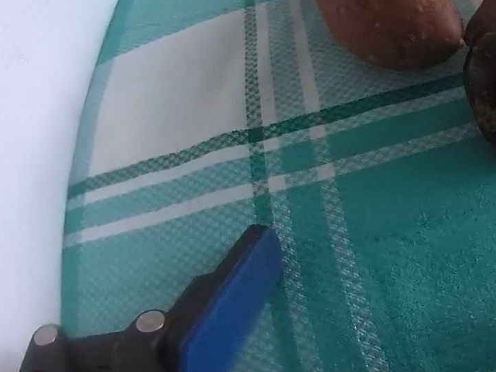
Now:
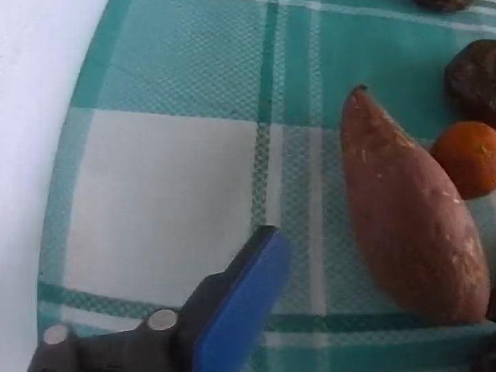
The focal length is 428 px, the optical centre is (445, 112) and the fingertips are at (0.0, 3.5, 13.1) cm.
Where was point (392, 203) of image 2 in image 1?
out of view
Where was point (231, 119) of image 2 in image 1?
[224, 14]
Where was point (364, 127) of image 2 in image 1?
out of view
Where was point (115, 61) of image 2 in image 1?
[129, 26]
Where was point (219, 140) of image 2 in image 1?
[215, 29]
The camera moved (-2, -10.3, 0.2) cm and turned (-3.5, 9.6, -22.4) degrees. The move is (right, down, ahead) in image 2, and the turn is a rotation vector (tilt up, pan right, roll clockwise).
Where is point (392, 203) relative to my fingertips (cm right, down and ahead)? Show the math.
Same point in image 1: out of view, so can't triangulate
Depth by eye ~ 13.4 cm
Right of the camera = (x - centre x) * depth / focal length = (392 - 445) * 13.4 / 428 = -1.7 cm
Down from the camera = (y - centre y) * depth / focal length = (203 - 112) * 13.4 / 428 = 2.8 cm
Offset = (right, down, depth) - fingertips = (-1.7, 2.8, 13.4) - (0.0, 3.5, 13.1) = (-1.7, -0.7, 0.3) cm
Between the fingers? maybe
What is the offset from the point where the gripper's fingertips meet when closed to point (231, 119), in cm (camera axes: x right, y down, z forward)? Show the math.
Same point in image 1: (224, 14)
Lens distortion: too large to triangulate
Depth by eye ~ 15.8 cm
Right of the camera ~ -8.7 cm
Down from the camera ~ 0.3 cm
Offset = (right, down, depth) - fingertips = (-8.7, 0.3, 15.8) - (0.0, 3.5, 13.1) = (-8.7, -3.2, 2.7) cm
Between the fingers? no
